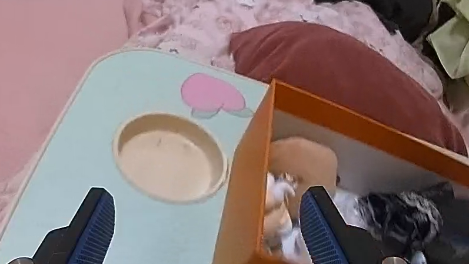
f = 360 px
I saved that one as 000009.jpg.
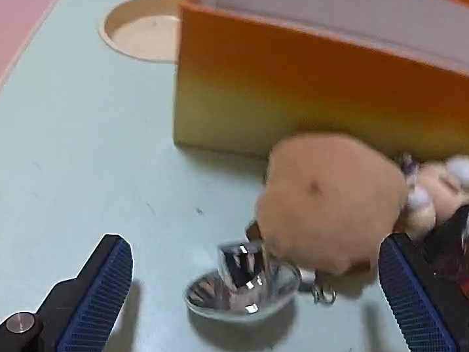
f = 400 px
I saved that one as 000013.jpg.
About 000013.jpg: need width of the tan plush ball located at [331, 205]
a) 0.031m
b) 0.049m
b
